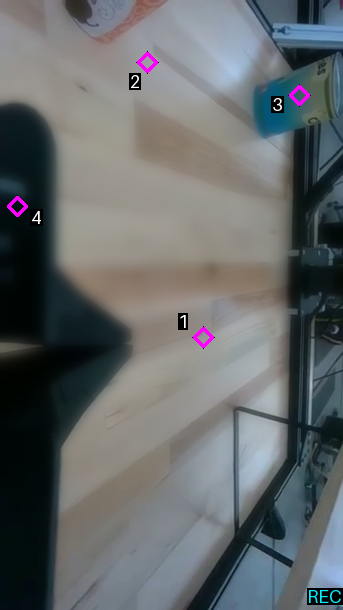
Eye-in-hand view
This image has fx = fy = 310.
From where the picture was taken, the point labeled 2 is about 25.8 cm away.
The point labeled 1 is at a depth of 34.9 cm.
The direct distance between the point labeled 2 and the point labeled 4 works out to 29.4 cm.
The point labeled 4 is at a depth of 3.7 cm.
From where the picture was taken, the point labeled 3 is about 37.2 cm away.
